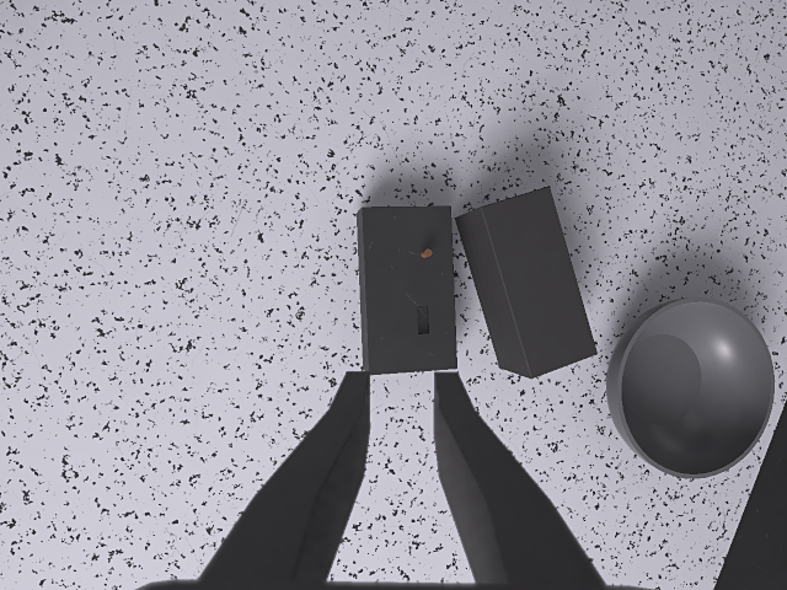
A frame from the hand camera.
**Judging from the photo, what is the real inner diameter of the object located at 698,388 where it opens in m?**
0.150

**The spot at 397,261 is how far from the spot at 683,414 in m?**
0.322

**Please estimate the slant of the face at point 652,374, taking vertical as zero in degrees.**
90

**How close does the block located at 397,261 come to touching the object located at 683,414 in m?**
0.137

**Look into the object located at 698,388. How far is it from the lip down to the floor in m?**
0.046

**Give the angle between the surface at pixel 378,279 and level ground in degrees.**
0

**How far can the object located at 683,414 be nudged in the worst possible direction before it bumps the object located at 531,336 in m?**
0.033

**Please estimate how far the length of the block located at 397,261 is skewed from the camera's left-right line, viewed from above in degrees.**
88

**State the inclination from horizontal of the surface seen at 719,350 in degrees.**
41

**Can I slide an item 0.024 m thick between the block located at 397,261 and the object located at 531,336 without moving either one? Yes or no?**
No

